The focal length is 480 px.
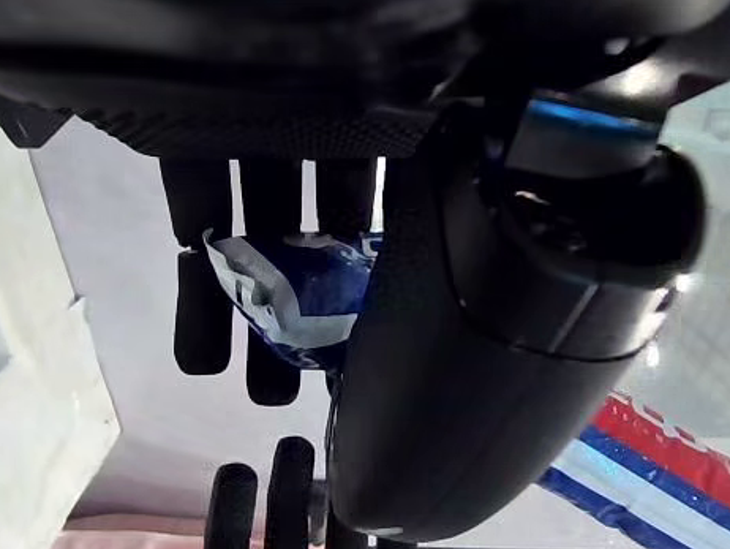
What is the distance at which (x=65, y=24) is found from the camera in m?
0.04

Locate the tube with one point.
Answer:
[675,483]

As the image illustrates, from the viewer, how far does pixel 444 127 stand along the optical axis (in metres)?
0.06

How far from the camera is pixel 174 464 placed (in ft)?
1.86

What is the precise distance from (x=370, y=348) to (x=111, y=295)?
19.10 inches

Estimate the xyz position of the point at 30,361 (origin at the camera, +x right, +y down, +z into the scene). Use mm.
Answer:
(-296, 77, 409)

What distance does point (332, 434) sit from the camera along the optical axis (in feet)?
0.31

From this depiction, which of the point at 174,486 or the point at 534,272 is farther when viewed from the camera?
the point at 174,486

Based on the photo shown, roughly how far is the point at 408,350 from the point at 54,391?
489 millimetres

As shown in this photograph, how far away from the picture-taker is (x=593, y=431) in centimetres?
10.9

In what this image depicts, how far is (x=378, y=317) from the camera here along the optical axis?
0.07 meters

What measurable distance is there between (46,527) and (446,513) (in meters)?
0.48

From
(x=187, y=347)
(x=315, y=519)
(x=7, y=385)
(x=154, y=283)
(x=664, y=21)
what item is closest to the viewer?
(x=664, y=21)

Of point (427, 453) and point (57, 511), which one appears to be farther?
point (57, 511)

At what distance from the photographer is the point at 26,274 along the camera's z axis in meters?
0.41

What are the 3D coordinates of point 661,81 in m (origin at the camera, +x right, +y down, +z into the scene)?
(0.030, -0.019, 0.051)

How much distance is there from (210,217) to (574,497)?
0.12 meters

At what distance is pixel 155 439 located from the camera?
0.55m
